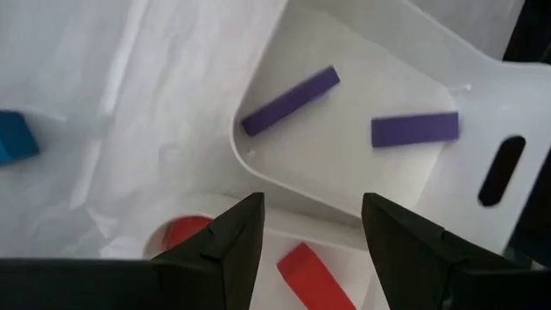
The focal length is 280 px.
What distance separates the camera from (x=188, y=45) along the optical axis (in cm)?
20.7

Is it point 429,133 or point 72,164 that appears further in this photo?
point 429,133

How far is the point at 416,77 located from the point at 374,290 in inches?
7.42

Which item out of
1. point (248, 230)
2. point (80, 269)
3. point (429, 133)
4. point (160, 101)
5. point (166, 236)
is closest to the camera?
point (80, 269)

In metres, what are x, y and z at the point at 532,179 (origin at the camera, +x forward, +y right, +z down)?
(0.180, 0.167, 0.016)

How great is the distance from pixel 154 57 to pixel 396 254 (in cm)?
19.9

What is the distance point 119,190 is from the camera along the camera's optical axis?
207mm

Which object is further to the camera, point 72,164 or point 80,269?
point 72,164

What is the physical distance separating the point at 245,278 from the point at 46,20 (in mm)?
217

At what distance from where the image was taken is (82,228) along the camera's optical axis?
8.03 inches

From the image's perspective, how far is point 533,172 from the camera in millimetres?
181

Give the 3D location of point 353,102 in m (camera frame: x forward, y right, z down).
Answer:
(0.233, 0.064, -0.043)

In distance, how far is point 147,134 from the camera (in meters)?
0.207

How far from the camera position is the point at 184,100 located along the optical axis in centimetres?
21.0

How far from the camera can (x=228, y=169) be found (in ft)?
0.726

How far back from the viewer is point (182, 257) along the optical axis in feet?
0.199

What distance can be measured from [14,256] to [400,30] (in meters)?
0.316

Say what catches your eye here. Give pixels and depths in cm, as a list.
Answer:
- purple tray (347, 50): 22.9 cm
